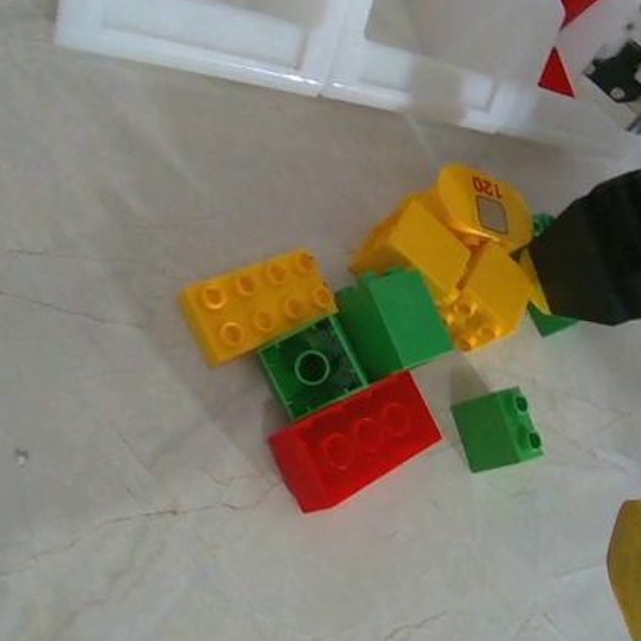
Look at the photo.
Question: Vertical offset of the white containers at pixel (191, 29) w.r.t. gripper axis, tool frame. Measure in inches. Roughly is fine. Say it as you would aloud.
Answer: two inches up

Question: What's the along-axis gap between the gripper tips and the white containers at pixel (191, 29) in inches? Roughly is fine. Say it as you would aloud.
Answer: eight inches

Question: Left or right: which way must the jaws travel to line up with the white containers at pixel (191, 29)?
Answer: left

